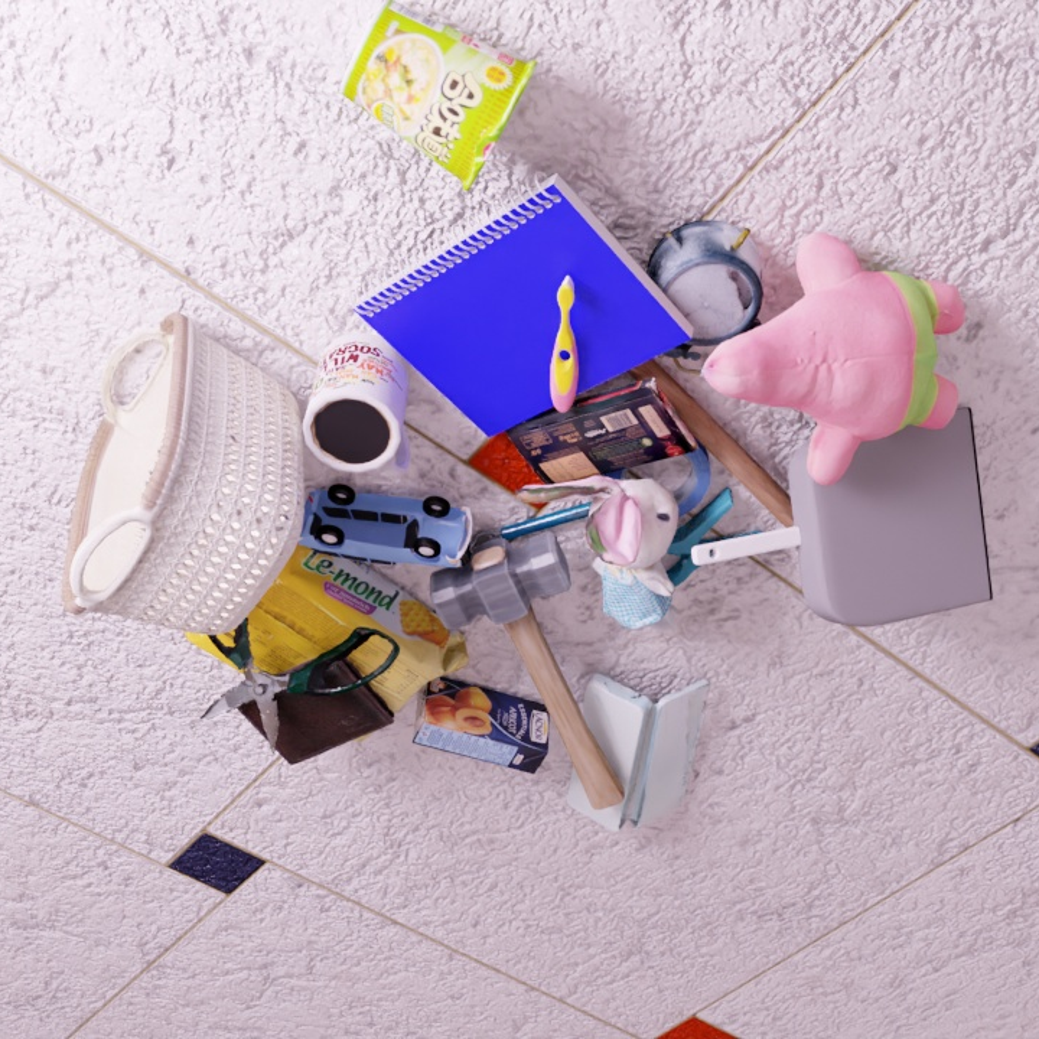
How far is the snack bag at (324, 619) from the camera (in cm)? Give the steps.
Edge pixels: (259, 601), (465, 664)
Real span across the view ~ 19.8 cm
Apparent span = sqrt((465 - 259)**2 + (664 - 601)**2) = 215 px
Focal length ~ 1320 px
Distance from the camera = focal length * real span / apparent span = 1320 * 19.8 / 215 = 121.6 cm
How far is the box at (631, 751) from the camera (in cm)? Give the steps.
Edge pixels: (629, 687), (607, 830)
Real span across the view ~ 14.6 cm
Apparent span = sqrt((629 - 607)**2 + (830 - 687)**2) = 145 px
Distance from the camera = focal length * real span / apparent span = 1320 * 14.6 / 145 = 132.9 cm
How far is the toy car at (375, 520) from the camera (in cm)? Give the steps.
Edge pixels: (304, 515), (472, 536)
Real span across the view ~ 14.7 cm
Apparent span = sqrt((472 - 304)**2 + (536 - 515)**2) = 169 px
Distance from the camera = focal length * real span / apparent span = 1320 * 14.7 / 169 = 114.8 cm
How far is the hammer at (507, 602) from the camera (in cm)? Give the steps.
Edge pixels: (528, 535), (596, 809)
Real span across the view ~ 26.1 cm
Apparent span = sqrt((596 - 528)**2 + (809 - 535)**2) = 282 px
Distance from the camera = focal length * real span / apparent span = 1320 * 26.1 / 282 = 122.2 cm
